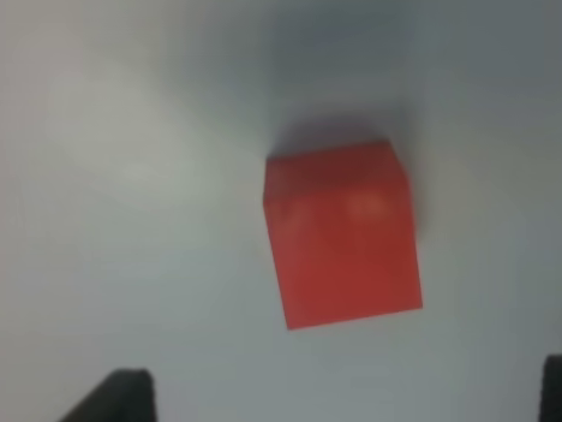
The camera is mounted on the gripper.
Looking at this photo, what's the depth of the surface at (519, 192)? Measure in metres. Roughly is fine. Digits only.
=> 0.23
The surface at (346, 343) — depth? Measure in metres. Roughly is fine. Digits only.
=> 0.25
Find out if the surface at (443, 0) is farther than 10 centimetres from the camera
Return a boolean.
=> true
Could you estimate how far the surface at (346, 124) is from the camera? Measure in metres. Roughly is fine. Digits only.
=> 0.23
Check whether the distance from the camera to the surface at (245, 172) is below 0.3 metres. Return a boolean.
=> true
